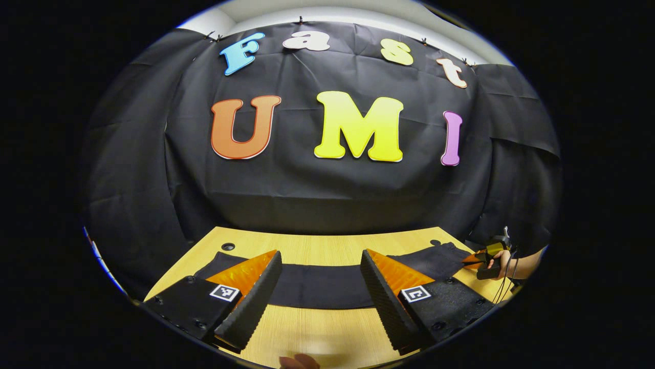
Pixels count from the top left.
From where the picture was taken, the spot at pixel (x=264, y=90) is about 486 mm away.
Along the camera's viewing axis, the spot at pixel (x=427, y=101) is 510 mm out.
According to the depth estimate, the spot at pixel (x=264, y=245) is 524 mm from the camera.
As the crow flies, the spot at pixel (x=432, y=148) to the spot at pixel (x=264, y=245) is 788 mm.
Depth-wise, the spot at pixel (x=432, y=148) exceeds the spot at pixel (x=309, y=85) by 77 mm.
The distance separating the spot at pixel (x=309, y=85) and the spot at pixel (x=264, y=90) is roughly 171 mm.
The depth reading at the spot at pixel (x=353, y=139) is 541 mm.
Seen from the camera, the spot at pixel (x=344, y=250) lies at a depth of 531 mm.
